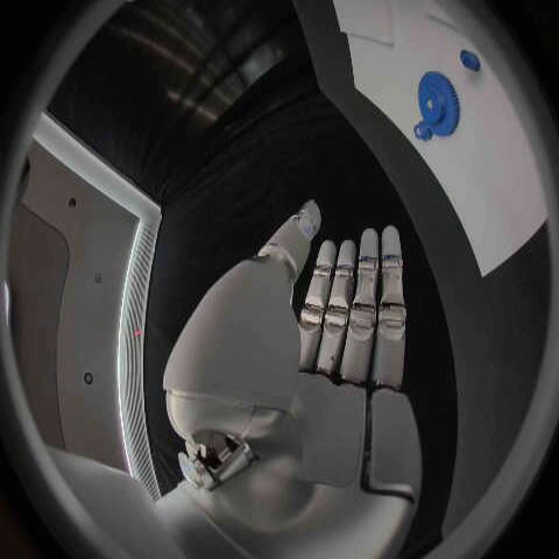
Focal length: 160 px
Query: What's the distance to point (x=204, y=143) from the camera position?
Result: 41.0 inches
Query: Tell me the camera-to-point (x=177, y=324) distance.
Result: 37.9 inches
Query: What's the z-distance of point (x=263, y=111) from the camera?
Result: 35.8 inches
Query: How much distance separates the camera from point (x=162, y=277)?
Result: 46.1 inches
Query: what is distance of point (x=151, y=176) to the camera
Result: 45.6 inches
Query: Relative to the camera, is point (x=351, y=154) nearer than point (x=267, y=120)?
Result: yes
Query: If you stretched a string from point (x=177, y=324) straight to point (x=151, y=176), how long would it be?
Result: 49.2 inches
